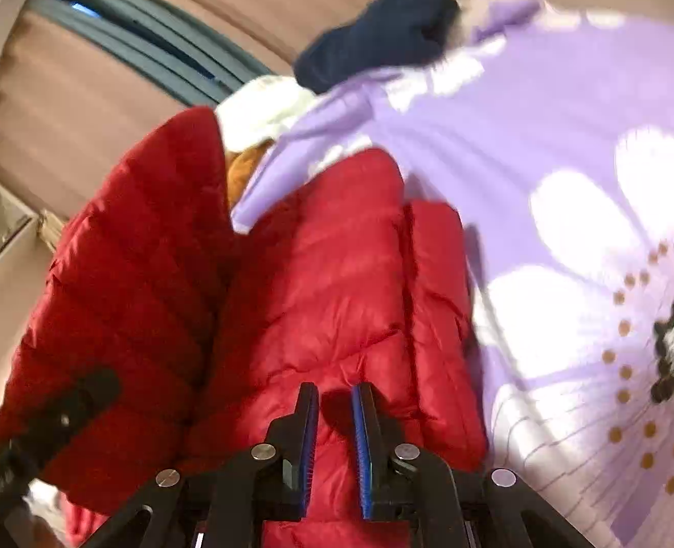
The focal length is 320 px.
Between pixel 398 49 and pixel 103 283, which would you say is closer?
pixel 103 283

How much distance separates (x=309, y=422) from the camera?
86 mm

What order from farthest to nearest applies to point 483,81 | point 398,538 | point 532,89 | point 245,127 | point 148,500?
point 245,127
point 483,81
point 532,89
point 398,538
point 148,500

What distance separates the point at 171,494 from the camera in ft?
0.18

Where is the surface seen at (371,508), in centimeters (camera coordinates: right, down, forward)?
(0.8, 5.3, 5.9)

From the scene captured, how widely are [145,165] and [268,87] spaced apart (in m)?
0.62

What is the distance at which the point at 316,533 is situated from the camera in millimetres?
90

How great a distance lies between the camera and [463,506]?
0.183ft

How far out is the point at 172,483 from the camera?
58 mm

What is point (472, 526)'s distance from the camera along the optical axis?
54 millimetres

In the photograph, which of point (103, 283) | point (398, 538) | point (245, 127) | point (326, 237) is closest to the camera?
point (398, 538)

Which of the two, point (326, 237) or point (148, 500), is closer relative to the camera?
point (148, 500)

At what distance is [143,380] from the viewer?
13.5 cm

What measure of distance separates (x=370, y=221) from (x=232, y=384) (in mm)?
113

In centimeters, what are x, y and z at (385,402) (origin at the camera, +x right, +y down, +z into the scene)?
(1.7, 4.4, 10.5)

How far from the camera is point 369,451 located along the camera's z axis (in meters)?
0.07

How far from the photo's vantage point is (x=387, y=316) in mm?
124

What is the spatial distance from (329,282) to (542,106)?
25.4cm

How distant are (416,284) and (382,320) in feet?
0.08

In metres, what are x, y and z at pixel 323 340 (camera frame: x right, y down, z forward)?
(-0.006, 0.029, 0.138)

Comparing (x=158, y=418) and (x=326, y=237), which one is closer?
(x=158, y=418)

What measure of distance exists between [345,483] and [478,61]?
481 millimetres
